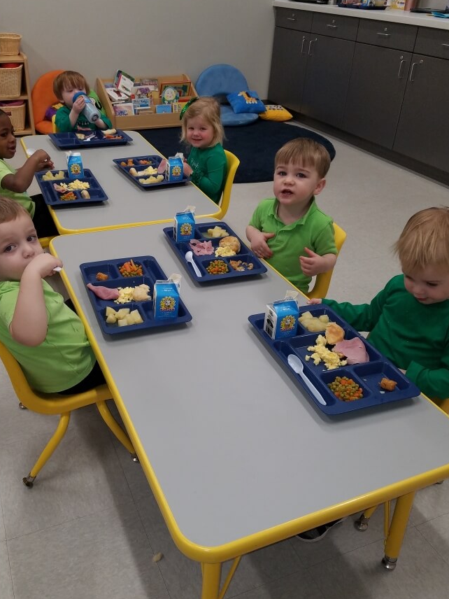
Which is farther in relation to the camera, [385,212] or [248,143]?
[248,143]

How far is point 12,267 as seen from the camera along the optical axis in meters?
1.20

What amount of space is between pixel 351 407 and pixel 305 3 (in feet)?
16.1

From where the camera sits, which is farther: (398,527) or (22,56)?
(22,56)

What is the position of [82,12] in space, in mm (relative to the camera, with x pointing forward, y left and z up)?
(4588, 1238, 2503)

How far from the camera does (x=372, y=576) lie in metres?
1.37

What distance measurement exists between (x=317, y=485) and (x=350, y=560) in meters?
0.68

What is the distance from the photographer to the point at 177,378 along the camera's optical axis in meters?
1.08

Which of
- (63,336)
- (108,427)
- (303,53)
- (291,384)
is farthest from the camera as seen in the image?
(303,53)

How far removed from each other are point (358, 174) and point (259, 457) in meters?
3.60

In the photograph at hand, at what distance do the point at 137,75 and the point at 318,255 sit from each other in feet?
13.4

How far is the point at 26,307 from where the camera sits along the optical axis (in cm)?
111

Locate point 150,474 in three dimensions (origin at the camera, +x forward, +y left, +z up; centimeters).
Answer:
(88, 12, -29)

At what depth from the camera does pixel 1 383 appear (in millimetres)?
1934

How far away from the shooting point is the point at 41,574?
1.33 meters

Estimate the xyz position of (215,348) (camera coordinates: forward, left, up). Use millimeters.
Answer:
(1181, 21, -108)

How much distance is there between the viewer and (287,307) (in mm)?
1173

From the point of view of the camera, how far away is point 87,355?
1.38 m

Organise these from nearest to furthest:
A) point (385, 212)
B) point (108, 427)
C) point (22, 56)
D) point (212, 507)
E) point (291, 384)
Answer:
point (212, 507), point (291, 384), point (108, 427), point (385, 212), point (22, 56)

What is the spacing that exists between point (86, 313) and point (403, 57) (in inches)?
147

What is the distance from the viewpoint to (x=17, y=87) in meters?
4.29

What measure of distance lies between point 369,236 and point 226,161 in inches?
49.2

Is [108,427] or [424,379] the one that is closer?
[424,379]
